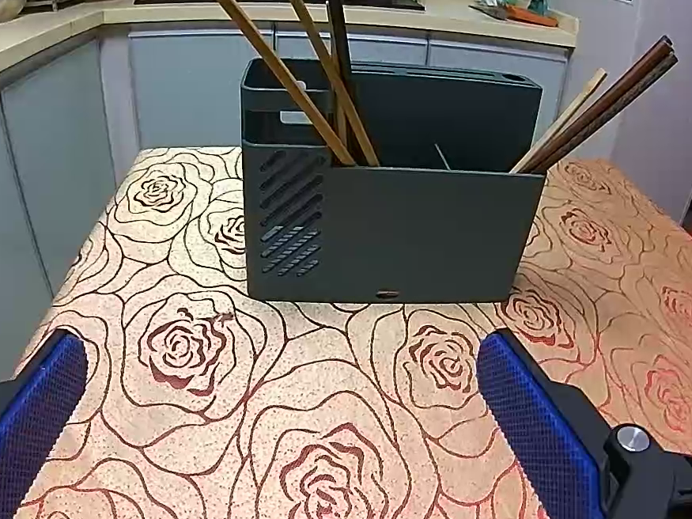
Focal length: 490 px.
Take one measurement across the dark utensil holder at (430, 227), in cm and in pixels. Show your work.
True size ~ 17.0 cm
Edge pixels: (386, 300), (395, 65)
Size in the image = sqrt((395 - 386)**2 + (300 - 65)**2) = 235 px
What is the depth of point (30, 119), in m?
0.855
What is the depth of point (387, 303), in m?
0.357
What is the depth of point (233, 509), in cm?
21.3
